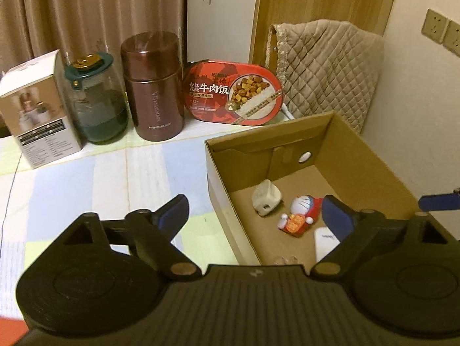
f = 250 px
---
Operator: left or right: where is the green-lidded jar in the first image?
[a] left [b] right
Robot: [a]
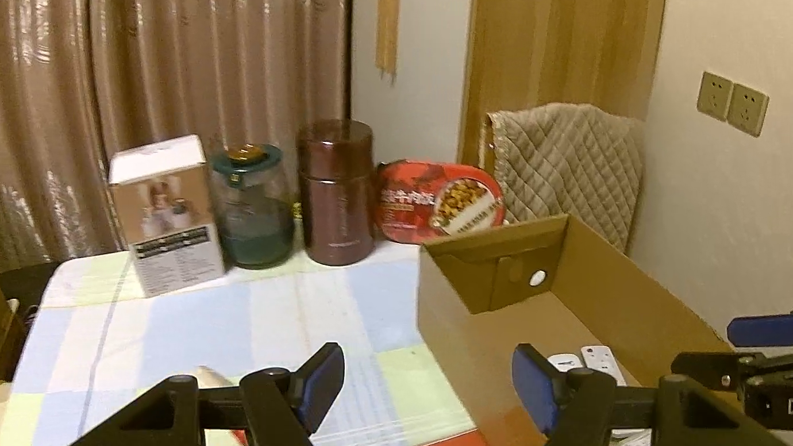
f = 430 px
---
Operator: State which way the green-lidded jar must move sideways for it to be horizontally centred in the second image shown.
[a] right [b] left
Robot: [a]
